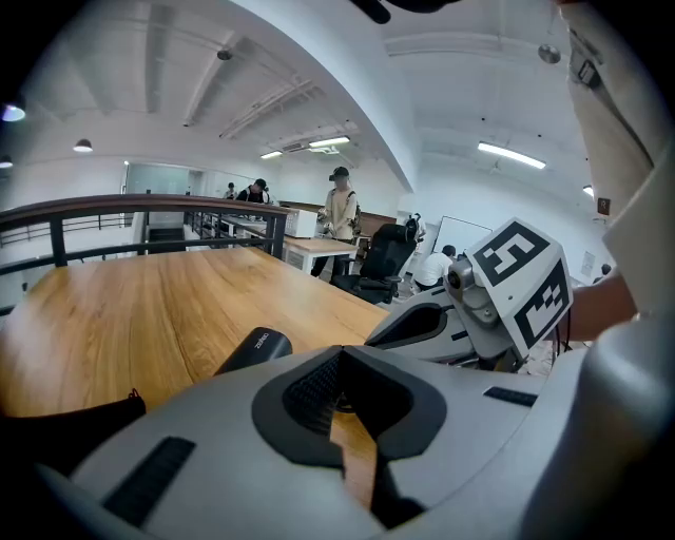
The distance between the lens and the surface at (377, 121) is 139 centimeters.
In this image, the depth of the surface at (340, 158) is roughly 437 centimeters.
The surface at (288, 148) appears at a camera distance of 381 centimeters.
The surface at (306, 217) has a depth from the camera of 143 centimeters.
The surface at (371, 363) sits 8 centimeters from the camera.
Along the camera's viewing axis, the surface at (346, 120) is 275 centimeters out.
The direct distance between the surface at (340, 158) and the surface at (371, 363) works out to 550 centimeters.
